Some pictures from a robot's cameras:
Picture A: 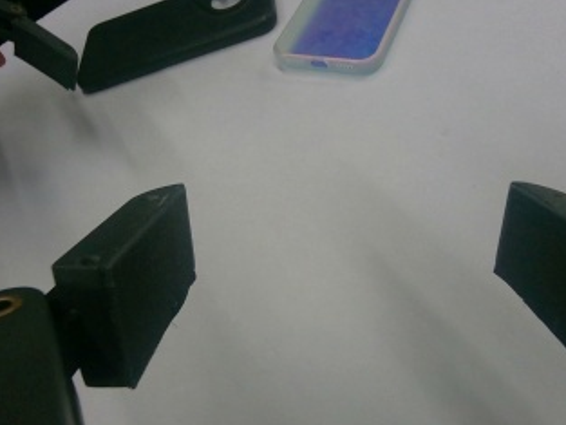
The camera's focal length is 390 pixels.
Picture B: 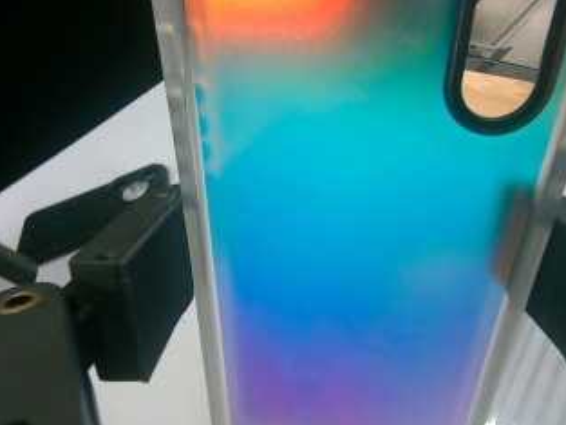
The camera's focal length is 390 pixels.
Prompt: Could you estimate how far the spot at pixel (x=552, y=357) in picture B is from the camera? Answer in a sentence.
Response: Relative to the camera, the spot at pixel (x=552, y=357) in picture B sits at a depth of 21.5 centimeters.

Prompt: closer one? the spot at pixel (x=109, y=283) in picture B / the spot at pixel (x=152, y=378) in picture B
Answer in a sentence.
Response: Between the spot at pixel (x=152, y=378) in picture B and the spot at pixel (x=109, y=283) in picture B, the nearer to the camera turns out to be the spot at pixel (x=109, y=283) in picture B.

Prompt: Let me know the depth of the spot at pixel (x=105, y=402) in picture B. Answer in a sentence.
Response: The image puts the spot at pixel (x=105, y=402) in picture B at a depth of 29.1 centimeters.

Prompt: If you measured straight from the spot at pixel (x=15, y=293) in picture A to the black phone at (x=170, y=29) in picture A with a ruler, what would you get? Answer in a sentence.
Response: In the real scene, the spot at pixel (x=15, y=293) in picture A and the black phone at (x=170, y=29) in picture A are separated by 28.5 centimeters, point to point.

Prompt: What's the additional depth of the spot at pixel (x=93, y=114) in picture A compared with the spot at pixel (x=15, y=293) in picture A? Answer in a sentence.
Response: The extra depth of the spot at pixel (x=93, y=114) in picture A over the spot at pixel (x=15, y=293) in picture A is 23.5 centimeters.

